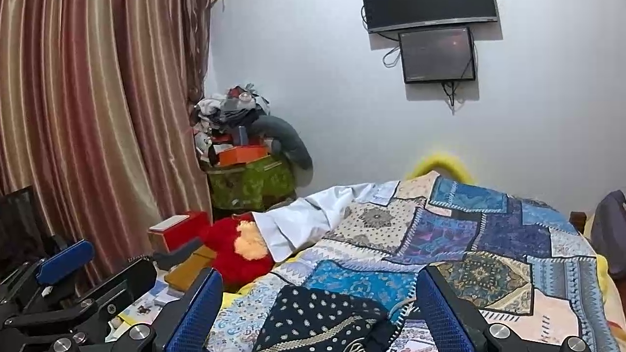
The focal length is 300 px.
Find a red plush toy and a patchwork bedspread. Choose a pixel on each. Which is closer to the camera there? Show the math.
Red plush toy: at (243, 259), depth ≈ 79.9 cm
Patchwork bedspread: at (509, 254), depth ≈ 58.0 cm
Comparison: 58.0 < 79.9
Closer to the camera: patchwork bedspread
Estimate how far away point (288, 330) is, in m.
0.457
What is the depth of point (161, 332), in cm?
7.4
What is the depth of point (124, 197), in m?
1.559
